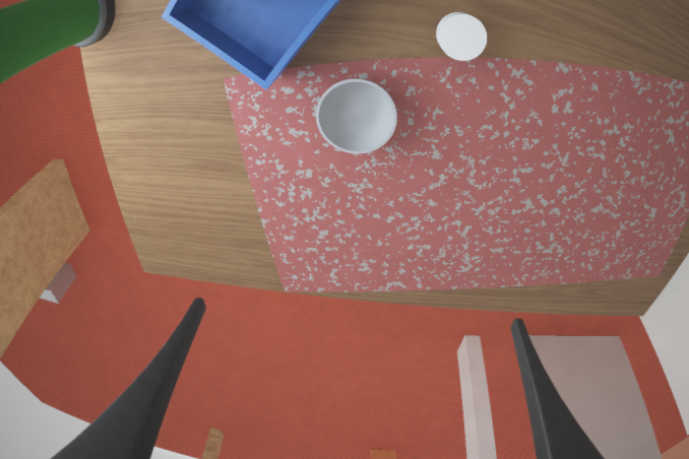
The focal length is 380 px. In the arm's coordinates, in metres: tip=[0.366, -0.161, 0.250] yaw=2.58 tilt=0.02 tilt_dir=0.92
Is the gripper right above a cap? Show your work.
Cap: at (461, 36)
Where the gripper would land: (381, 57)
Gap right in the picture: about 0.077 m
Gap up in the picture: about 0.035 m
Picture right, in the arm's axes = (cos(yaw), sin(yaw)) = (cos(2.58), sin(2.58)) = (-0.846, 0.533)
Picture up, in the arm's axes = (-sin(yaw), cos(yaw)) = (-0.533, -0.846)
Move = gap right * picture right + gap up * picture up = 0.077 * (-0.846, 0.533) + 0.035 * (-0.533, -0.846) = (-0.084, 0.011) m
Goal = tip + move = (0.366, -0.161) + (-0.084, 0.011) = (0.282, -0.150) m
Length of the move = sqrt((-0.084)^2 + 0.011^2) = 0.085 m
Lined up (within 0.02 m)? 0.085 >= 0.02, so no
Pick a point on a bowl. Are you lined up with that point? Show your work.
Bowl: at (356, 116)
Where the gripper would land: (381, 57)
Gap right in the picture: about -0.026 m
Gap up in the picture: about -0.068 m
Picture right, in the arm's axes = (cos(yaw), sin(yaw)) = (cos(2.58), sin(2.58)) = (-0.846, 0.533)
Picture up, in the arm's axes = (-sin(yaw), cos(yaw)) = (-0.533, -0.846)
Move = gap right * picture right + gap up * picture up = -0.026 * (-0.846, 0.533) + (-0.068) * (-0.533, -0.846) = (0.058, 0.044) m
Goal = tip + move = (0.366, -0.161) + (0.058, 0.044) = (0.424, -0.117) m
Length of the move = sqrt(0.058^2 + 0.044^2) = 0.073 m
Lined up (within 0.02 m)? 0.073 >= 0.02, so no
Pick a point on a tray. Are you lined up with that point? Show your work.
Tray: at (258, 15)
Where the gripper would land: (381, 57)
Gap right in the picture: about -0.130 m
Gap up in the picture: about 0.048 m
Picture right, in the arm's axes = (cos(yaw), sin(yaw)) = (cos(2.58), sin(2.58)) = (-0.846, 0.533)
Picture up, in the arm's axes = (-sin(yaw), cos(yaw)) = (-0.533, -0.846)
Move = gap right * picture right + gap up * picture up = -0.130 * (-0.846, 0.533) + 0.048 * (-0.533, -0.846) = (0.084, -0.110) m
Goal = tip + move = (0.366, -0.161) + (0.084, -0.110) = (0.450, -0.271) m
Length of the move = sqrt(0.084^2 + (-0.110)^2) = 0.138 m
Lined up (within 0.02 m)? 0.138 >= 0.02, so no
